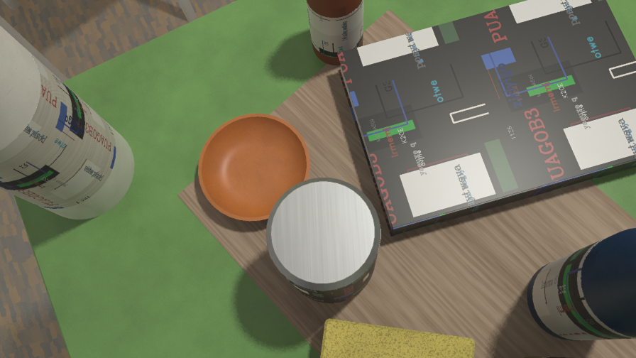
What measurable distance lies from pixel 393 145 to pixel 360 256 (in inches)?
5.19

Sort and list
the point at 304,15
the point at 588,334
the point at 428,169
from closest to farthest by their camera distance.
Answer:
the point at 588,334 < the point at 428,169 < the point at 304,15

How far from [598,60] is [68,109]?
1.354ft

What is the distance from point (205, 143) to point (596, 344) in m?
0.35

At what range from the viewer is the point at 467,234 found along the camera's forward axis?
0.46 m

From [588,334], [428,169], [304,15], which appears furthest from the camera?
[304,15]

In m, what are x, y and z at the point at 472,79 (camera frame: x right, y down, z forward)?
(0.128, -0.082, 0.466)

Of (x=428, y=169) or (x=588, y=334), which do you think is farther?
(x=428, y=169)

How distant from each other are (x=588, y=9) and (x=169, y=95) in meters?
0.37

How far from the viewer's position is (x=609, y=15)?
475 mm

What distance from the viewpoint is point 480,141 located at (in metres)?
0.45

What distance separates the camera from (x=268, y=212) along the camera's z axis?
464 millimetres

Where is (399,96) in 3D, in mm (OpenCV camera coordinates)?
(67, -68, 466)

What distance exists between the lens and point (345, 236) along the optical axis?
0.36 meters

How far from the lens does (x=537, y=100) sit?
0.46 meters

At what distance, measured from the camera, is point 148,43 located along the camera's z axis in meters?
0.53

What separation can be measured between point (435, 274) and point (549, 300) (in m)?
0.09

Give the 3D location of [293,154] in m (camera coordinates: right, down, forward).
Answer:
(-0.021, -0.021, 0.483)

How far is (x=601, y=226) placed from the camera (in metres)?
0.46

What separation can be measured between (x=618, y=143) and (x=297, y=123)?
26.2 centimetres

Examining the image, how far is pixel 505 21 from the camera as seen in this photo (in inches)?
18.89

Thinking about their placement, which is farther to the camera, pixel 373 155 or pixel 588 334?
pixel 373 155
